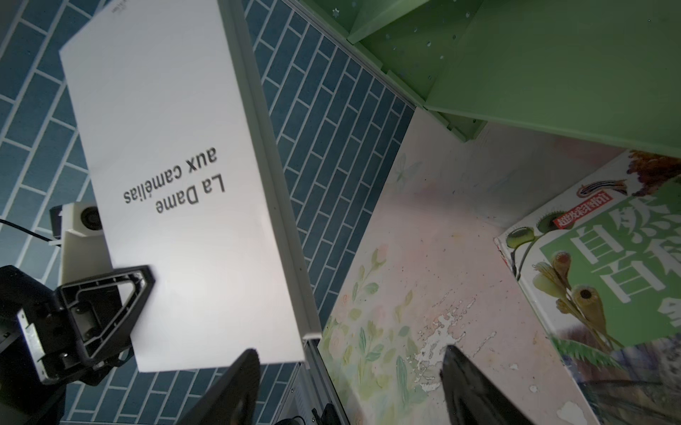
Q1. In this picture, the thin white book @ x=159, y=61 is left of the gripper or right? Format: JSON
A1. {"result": "left"}

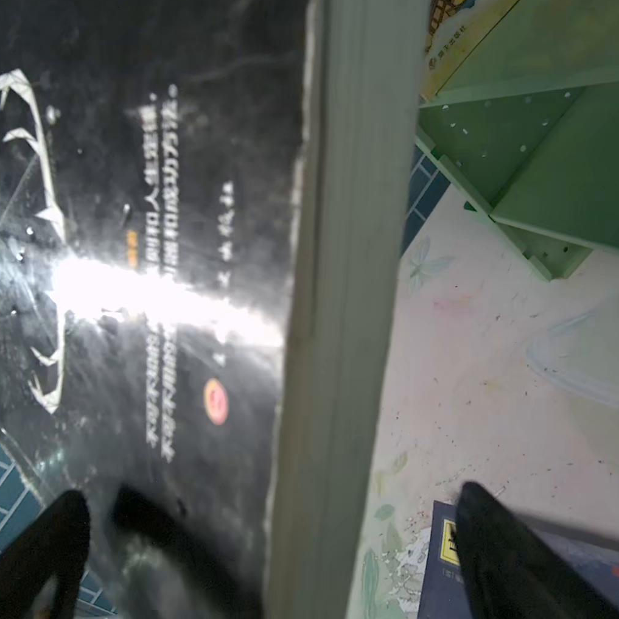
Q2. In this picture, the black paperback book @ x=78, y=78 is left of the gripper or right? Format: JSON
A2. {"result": "left"}

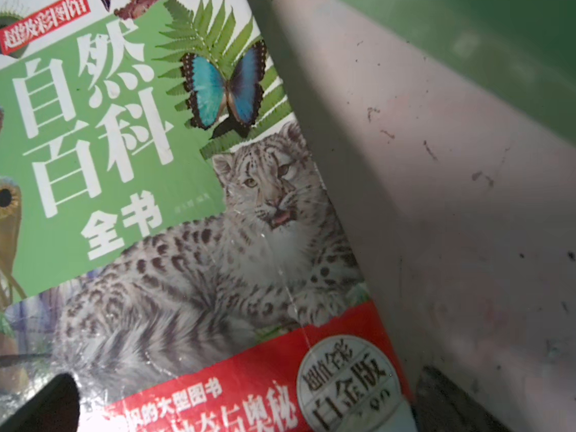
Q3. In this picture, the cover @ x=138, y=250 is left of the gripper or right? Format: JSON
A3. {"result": "left"}

